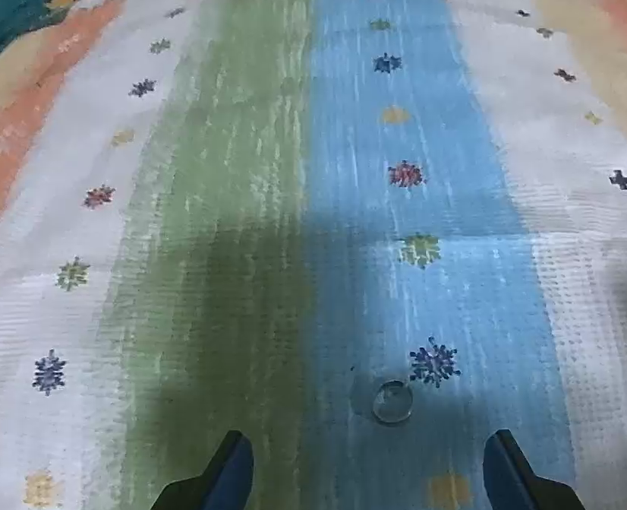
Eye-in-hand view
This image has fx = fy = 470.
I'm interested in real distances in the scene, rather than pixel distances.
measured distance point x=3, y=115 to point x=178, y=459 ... 36.7 cm
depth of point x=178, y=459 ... 17.9 cm
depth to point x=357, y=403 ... 18.8 cm
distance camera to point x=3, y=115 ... 35.4 cm
